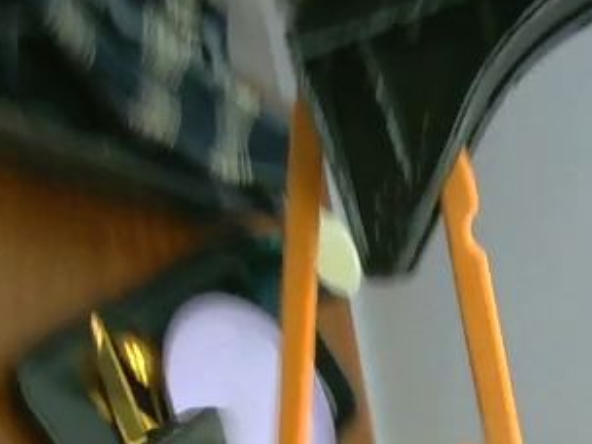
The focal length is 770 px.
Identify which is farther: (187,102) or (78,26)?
(187,102)

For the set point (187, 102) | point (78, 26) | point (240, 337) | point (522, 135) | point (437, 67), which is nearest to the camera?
point (437, 67)

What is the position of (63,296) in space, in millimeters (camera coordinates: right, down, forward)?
(-183, 62, 652)

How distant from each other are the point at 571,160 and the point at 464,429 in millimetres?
321

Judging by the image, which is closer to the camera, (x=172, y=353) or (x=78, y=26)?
(x=78, y=26)

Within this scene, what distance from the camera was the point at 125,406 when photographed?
2.041ft

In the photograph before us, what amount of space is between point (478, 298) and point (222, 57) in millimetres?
519

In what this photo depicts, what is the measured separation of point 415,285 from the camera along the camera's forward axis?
0.917m

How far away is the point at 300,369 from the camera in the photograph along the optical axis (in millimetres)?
277

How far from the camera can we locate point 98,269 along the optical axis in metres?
0.693

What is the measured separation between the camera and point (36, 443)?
0.571 meters

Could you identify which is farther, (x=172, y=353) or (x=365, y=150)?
(x=172, y=353)

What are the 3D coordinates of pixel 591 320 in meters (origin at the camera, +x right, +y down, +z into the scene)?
(0.302, 0.099, 0.748)

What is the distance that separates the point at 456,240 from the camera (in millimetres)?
259

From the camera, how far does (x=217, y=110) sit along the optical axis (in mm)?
696

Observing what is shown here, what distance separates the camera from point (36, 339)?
61.5 centimetres

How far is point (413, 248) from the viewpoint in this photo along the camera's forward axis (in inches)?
10.36

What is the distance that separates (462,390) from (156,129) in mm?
430

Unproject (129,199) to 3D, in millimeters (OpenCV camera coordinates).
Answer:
(-141, -17, 711)

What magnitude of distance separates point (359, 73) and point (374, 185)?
0.120 ft

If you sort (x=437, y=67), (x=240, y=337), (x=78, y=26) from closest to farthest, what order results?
(x=437, y=67) → (x=78, y=26) → (x=240, y=337)

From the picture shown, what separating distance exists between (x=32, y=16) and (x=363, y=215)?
393 mm

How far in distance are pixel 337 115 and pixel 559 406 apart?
586 mm
